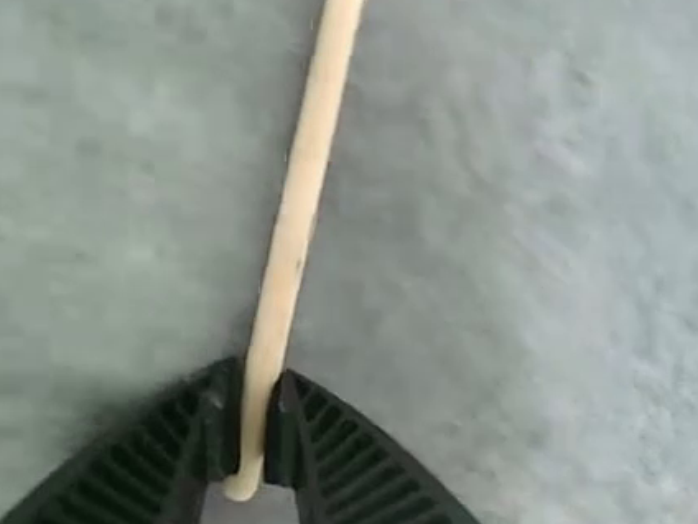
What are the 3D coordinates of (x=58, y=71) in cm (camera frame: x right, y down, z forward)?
(-4.2, -2.8, 10.5)

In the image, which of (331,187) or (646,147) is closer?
(331,187)

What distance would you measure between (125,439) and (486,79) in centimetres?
9.6

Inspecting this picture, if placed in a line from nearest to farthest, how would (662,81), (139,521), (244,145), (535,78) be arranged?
1. (139,521)
2. (244,145)
3. (535,78)
4. (662,81)

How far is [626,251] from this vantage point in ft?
0.590

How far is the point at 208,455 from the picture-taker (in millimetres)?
111

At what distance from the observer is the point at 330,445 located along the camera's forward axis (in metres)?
0.107

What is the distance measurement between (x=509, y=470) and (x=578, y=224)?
57 millimetres

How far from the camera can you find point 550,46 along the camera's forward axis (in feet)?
0.515

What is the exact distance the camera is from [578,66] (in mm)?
162

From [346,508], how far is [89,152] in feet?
0.207

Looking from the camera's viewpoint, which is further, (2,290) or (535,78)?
(535,78)

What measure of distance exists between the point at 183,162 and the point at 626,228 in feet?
0.360

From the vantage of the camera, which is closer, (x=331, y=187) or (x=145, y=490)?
(x=145, y=490)

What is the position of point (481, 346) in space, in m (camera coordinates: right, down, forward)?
(0.028, 0.018, 0.159)

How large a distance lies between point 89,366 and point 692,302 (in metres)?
0.153

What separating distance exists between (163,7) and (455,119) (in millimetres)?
60

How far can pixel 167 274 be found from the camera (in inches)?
4.70

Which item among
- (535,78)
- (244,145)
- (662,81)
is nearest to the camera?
(244,145)

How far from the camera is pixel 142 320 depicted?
0.118m

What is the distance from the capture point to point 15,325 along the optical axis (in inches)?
4.21

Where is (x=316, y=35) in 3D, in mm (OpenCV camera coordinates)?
(-6, -39, 129)

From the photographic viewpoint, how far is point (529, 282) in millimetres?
163
